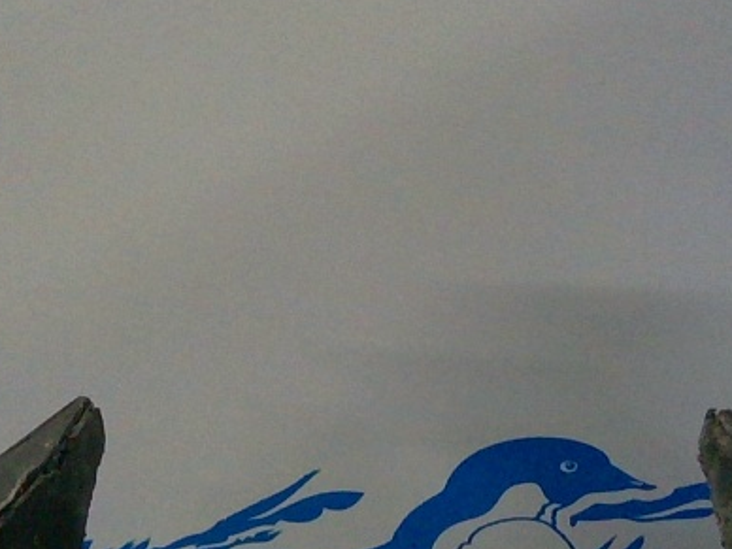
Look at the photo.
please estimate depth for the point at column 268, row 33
6.6 in

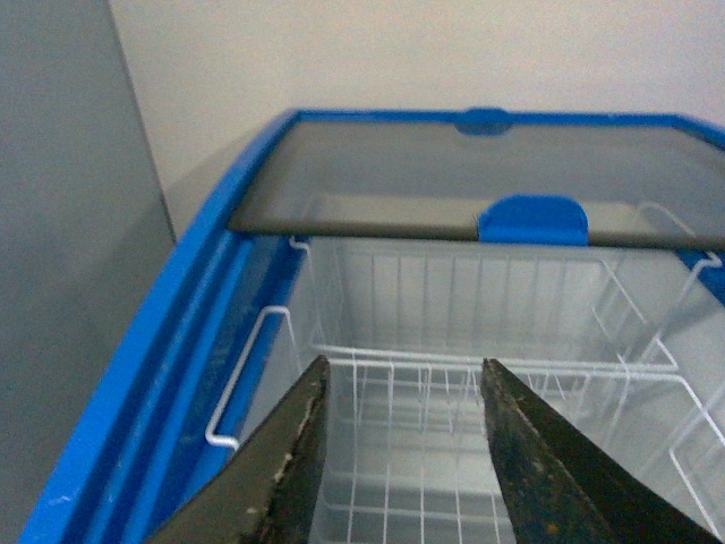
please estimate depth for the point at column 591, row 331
25.9 in

